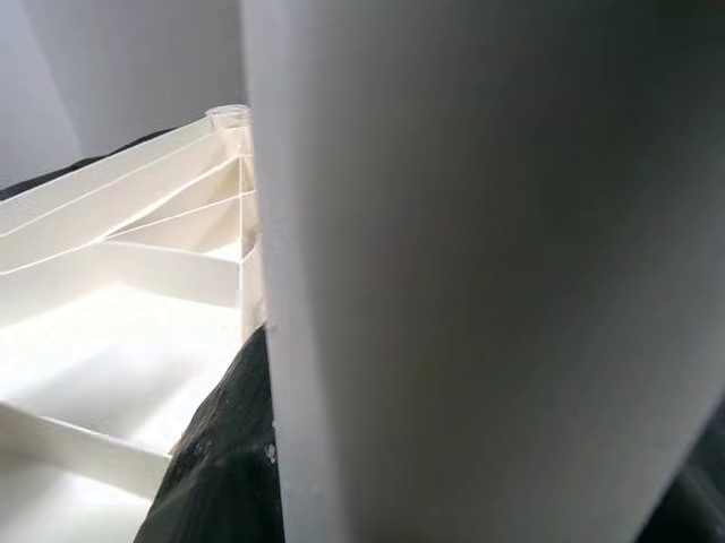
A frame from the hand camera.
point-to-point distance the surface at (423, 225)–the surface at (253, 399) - 36 mm.
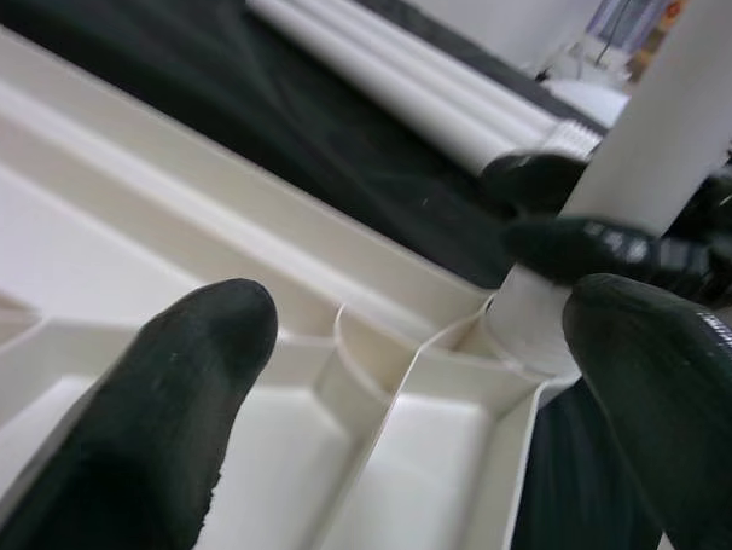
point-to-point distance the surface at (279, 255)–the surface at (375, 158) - 168 mm.
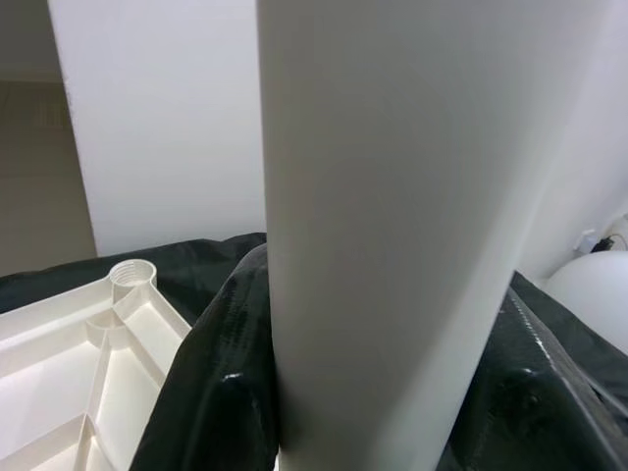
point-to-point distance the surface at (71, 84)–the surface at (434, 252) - 570 mm.
